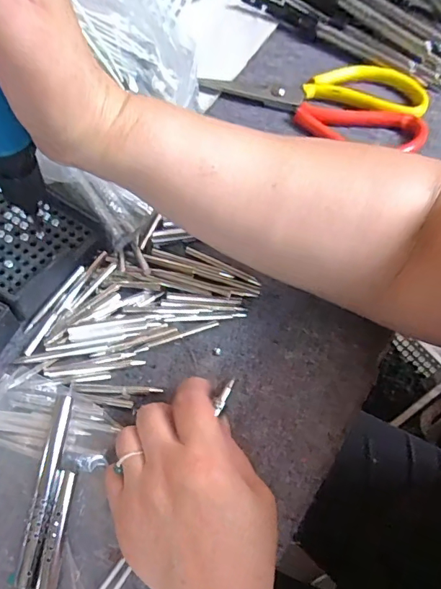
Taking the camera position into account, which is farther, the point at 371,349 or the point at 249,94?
the point at 249,94

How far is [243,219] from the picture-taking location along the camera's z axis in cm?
25.9

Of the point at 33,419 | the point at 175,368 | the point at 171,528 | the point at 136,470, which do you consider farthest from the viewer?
the point at 175,368

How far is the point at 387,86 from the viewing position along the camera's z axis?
47.2 centimetres

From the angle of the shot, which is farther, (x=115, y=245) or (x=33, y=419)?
(x=115, y=245)

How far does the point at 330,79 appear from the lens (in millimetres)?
457

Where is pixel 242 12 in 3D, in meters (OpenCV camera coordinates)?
(0.013, -0.259, 0.522)

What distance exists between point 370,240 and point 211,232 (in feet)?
0.280

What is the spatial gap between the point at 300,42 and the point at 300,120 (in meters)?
0.105

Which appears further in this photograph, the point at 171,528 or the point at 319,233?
the point at 319,233

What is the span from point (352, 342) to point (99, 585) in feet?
0.743

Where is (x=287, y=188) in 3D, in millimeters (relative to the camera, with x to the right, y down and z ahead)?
(32, -49, 255)

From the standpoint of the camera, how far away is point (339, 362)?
30.6 centimetres

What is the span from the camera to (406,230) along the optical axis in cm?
26.0

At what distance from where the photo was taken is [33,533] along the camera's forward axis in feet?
0.663

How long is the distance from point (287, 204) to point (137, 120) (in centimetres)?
8.6

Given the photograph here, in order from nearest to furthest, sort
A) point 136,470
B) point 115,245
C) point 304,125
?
1. point 136,470
2. point 115,245
3. point 304,125

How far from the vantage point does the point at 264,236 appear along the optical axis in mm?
264

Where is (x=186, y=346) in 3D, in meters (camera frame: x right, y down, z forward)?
(-0.025, 0.039, 0.297)

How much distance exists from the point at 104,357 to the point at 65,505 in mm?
99

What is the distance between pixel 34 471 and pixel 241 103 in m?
0.359

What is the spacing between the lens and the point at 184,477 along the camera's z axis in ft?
0.635

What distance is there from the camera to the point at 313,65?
48.3 cm
